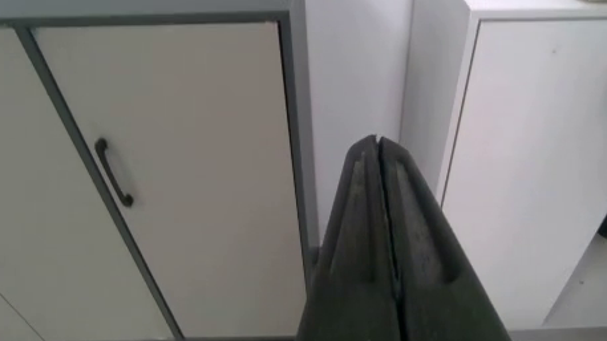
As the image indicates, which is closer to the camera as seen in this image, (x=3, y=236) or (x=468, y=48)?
(x=468, y=48)

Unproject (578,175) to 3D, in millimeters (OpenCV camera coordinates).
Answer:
(357, 7, 532)

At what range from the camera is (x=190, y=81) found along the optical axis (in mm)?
465

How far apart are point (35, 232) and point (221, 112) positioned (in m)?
0.333

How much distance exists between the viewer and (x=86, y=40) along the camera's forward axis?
44.0 cm

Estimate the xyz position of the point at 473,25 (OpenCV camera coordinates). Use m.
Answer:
(0.173, -0.147, 0.426)

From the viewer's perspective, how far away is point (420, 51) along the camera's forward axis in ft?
2.076

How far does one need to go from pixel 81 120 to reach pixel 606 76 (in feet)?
1.892

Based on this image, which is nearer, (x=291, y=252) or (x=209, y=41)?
(x=209, y=41)

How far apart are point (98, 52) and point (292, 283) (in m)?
0.421

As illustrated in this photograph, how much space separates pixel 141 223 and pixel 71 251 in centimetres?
12.4

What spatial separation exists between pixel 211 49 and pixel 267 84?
0.065 meters

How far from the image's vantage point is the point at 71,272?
2.199 ft

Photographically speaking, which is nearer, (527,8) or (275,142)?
(527,8)

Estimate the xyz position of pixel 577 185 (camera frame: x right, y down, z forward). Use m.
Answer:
(0.362, 0.019, 0.541)

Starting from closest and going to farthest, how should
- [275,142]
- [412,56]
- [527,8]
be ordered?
[527,8]
[275,142]
[412,56]

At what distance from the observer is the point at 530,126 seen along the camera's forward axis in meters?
0.485

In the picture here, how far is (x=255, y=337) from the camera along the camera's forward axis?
80.0 cm

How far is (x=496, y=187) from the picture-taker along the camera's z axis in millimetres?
543

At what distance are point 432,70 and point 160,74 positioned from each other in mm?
338

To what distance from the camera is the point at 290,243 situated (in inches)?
24.46

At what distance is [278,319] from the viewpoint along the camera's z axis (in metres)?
0.756

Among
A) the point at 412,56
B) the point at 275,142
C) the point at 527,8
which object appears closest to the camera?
the point at 527,8
